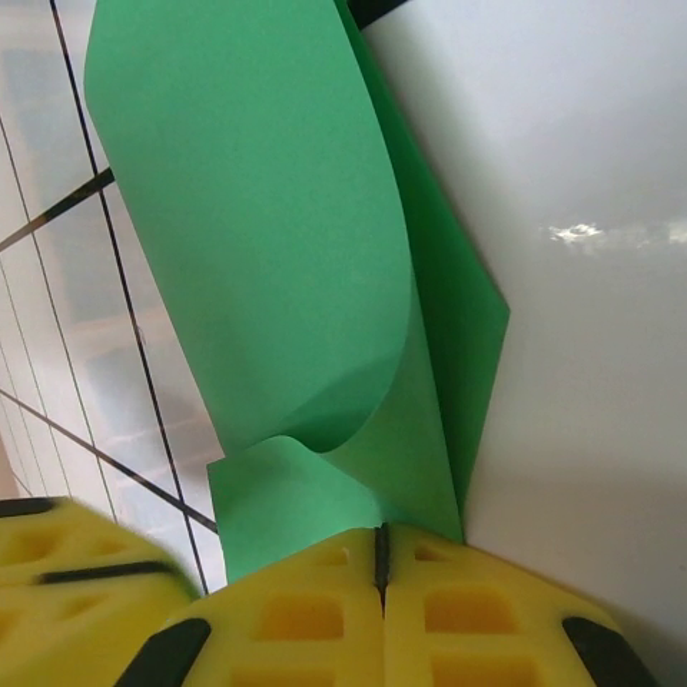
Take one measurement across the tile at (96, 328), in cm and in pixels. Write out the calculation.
True size ≈ 9.4 cm
Endpoints: (66, 213), (135, 471)
Size in the image = √((135 - 66)² + (471 - 213)²) = 267 px
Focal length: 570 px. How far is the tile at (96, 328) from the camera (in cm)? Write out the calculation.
Distance = focal length · true size / size in the image = 570 · 9.4 / 267 = 20.1 cm
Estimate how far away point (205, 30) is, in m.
0.092
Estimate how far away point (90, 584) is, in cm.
8.9
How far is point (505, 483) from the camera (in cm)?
7.3
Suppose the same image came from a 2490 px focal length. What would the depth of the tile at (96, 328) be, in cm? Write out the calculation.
Distance = focal length · true size / size in the image = 2490 · 9.4 / 267 = 87.7 cm
